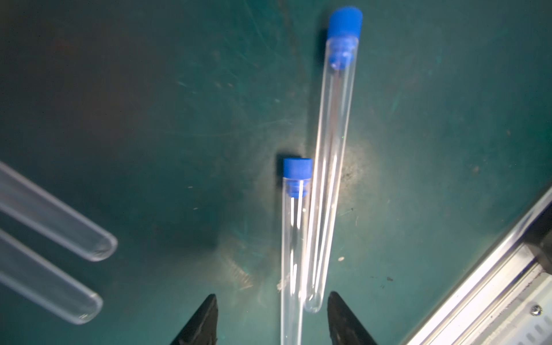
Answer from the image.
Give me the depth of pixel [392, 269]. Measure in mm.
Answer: 146 mm
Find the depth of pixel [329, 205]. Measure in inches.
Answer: 4.9 in
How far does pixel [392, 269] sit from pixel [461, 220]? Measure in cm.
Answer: 6.3 cm
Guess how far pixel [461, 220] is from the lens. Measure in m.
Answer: 0.145 m
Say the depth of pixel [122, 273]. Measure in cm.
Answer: 11.5 cm
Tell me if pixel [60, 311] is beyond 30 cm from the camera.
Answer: Nope
